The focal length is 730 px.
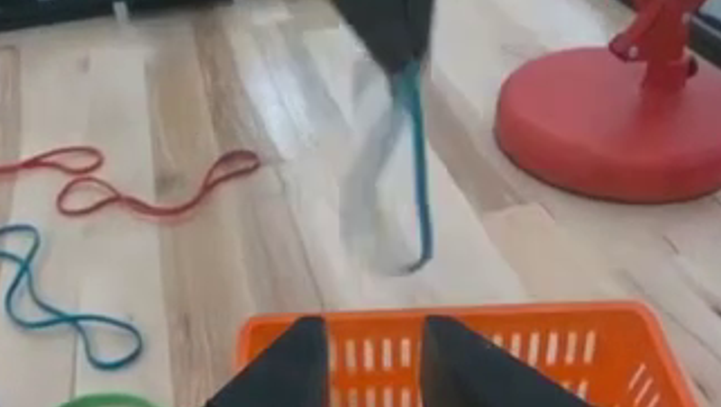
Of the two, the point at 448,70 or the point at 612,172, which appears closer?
the point at 612,172

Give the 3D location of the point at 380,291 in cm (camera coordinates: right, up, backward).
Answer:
(0.9, -4.4, -36.8)

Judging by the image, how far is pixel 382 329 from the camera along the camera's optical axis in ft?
0.92

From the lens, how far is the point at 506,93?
1.538 feet

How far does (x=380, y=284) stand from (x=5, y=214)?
233 millimetres

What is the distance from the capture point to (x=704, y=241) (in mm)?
393

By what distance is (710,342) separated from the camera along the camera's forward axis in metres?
0.34

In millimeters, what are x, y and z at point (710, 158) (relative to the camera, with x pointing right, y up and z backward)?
(190, 24, -412)

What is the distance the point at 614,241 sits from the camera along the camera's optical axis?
1.294ft

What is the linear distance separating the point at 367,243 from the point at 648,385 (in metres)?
0.17

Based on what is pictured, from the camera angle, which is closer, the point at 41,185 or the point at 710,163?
the point at 710,163

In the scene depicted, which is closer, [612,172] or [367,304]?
[367,304]

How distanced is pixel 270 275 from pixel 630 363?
0.18 metres

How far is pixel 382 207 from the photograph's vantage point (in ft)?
1.38

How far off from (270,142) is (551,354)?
252mm

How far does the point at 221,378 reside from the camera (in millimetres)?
326

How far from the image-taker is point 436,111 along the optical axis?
504 millimetres

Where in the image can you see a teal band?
(414,167)
